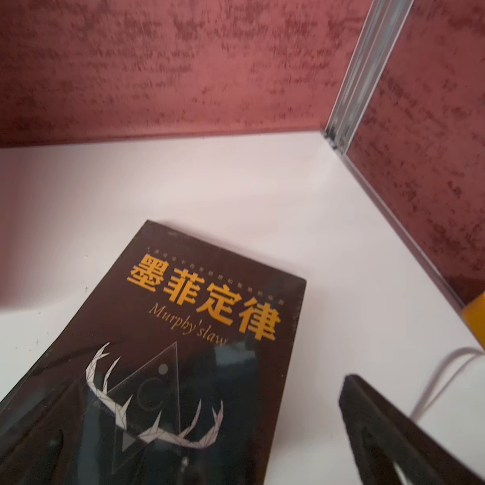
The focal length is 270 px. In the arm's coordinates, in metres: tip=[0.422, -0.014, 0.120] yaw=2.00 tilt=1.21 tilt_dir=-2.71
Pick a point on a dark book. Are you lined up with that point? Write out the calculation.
Dark book: at (181, 336)
Spot straight below the gripper: (207, 436)
Offset right in the image ~ -0.018 m
Offset up in the image ~ 0.052 m
Image right, in the arm's axes = (cos(yaw), sin(yaw)) = (cos(2.00), sin(2.00)) = (-0.416, 0.909)
Image up, in the arm's axes = (-sin(yaw), cos(yaw)) = (-0.909, -0.416)
Move = offset right * image right + offset up * image up = -0.018 * (-0.416, 0.909) + 0.052 * (-0.909, -0.416) = (-0.040, -0.038) m
New position = tip + move = (0.422, -0.014) + (-0.040, -0.038) = (0.382, -0.052) m
Distance to move = sqrt((-0.040)**2 + (-0.038)**2) = 0.055 m
Lined up (within 0.02 m)? 0.055 >= 0.02, so no
